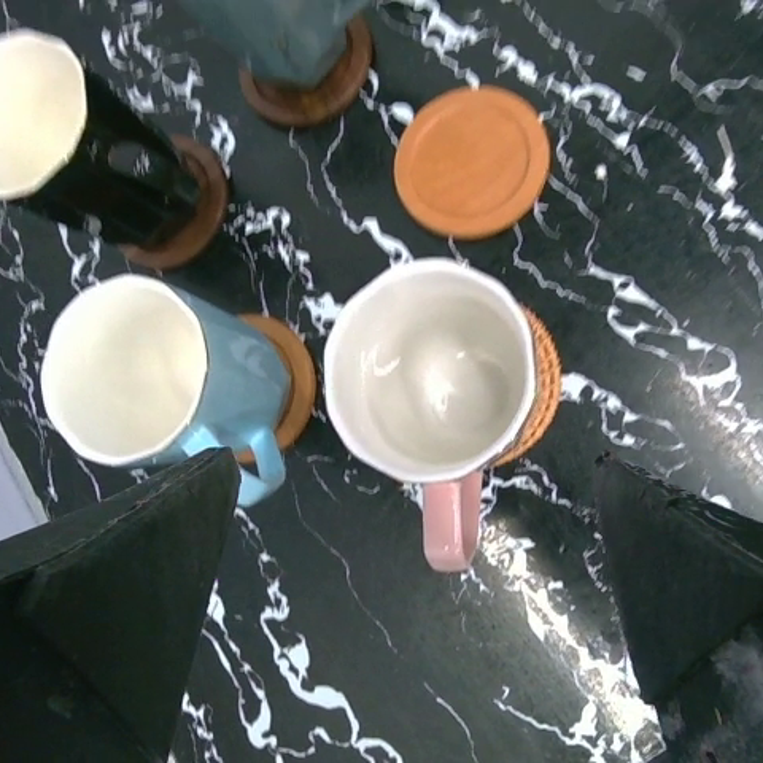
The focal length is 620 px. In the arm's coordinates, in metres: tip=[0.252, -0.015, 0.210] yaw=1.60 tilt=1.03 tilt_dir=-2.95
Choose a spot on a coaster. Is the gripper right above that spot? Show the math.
Coaster: at (474, 150)
Where the gripper would land: (468, 471)
Error right in the image ~ -0.015 m
Error up in the image ~ 0.186 m
Image right, in the arm's axes = (cos(yaw), sin(yaw)) = (cos(1.60), sin(1.60)) = (-0.029, 1.000)
Image up, in the arm's axes = (-sin(yaw), cos(yaw)) = (-1.000, -0.029)
Move = error right * image right + error up * image up = -0.015 * (-0.029, 1.000) + 0.186 * (-1.000, -0.029) = (-0.186, -0.020) m
New position = tip + move = (0.252, -0.015) + (-0.186, -0.020) = (0.066, -0.035) m
Length of the move = sqrt((-0.186)**2 + (-0.020)**2) = 0.187 m
Lined up (within 0.02 m)? 0.187 >= 0.02, so no
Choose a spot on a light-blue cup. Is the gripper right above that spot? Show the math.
Light-blue cup: at (156, 377)
Where the gripper would land: (468, 471)
Error right in the image ~ -0.156 m
Error up in the image ~ 0.044 m
Image right, in the arm's axes = (cos(yaw), sin(yaw)) = (cos(1.60), sin(1.60)) = (-0.029, 1.000)
Image up, in the arm's axes = (-sin(yaw), cos(yaw)) = (-1.000, -0.029)
Move = error right * image right + error up * image up = -0.156 * (-0.029, 1.000) + 0.044 * (-1.000, -0.029) = (-0.039, -0.157) m
New position = tip + move = (0.252, -0.015) + (-0.039, -0.157) = (0.213, -0.172) m
Length of the move = sqrt((-0.039)**2 + (-0.157)**2) = 0.162 m
Lined up (within 0.02 m)? 0.162 >= 0.02, so no
